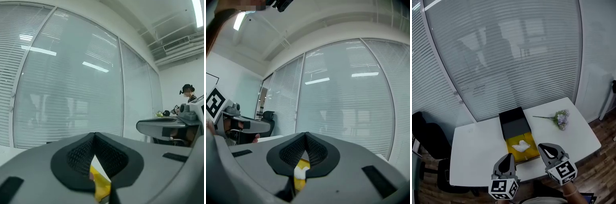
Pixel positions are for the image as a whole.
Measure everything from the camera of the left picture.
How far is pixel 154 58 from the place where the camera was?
8.105 ft

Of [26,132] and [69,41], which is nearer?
[26,132]

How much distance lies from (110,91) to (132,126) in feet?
2.062

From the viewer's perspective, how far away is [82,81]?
2.128 feet

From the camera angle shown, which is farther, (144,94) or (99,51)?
(144,94)

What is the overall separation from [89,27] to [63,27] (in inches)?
14.65

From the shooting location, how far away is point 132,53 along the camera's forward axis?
1312mm

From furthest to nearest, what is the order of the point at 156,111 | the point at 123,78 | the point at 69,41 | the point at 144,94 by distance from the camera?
1. the point at 156,111
2. the point at 144,94
3. the point at 123,78
4. the point at 69,41

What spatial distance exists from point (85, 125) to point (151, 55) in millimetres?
3120

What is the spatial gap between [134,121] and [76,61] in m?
1.095

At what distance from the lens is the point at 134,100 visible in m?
1.130

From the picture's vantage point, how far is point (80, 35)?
65.6 cm

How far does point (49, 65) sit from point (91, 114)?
0.555m

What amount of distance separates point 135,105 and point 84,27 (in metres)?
1.297

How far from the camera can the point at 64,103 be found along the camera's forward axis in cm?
54.8

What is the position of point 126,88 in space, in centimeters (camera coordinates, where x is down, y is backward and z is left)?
(-17.7, -102.8, -33.5)

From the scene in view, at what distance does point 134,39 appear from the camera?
4.961ft

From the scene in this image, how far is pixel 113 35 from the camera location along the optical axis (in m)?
1.018

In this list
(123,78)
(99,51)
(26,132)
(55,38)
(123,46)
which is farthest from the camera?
(123,46)

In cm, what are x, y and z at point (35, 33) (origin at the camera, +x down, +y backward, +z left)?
(-60.8, -36.9, 57.0)

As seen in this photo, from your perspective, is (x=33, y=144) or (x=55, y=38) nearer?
(x=33, y=144)

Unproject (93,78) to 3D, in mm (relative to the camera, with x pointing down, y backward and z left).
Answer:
(-235, -727, 77)

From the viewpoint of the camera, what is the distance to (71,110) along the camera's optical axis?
1.903 feet
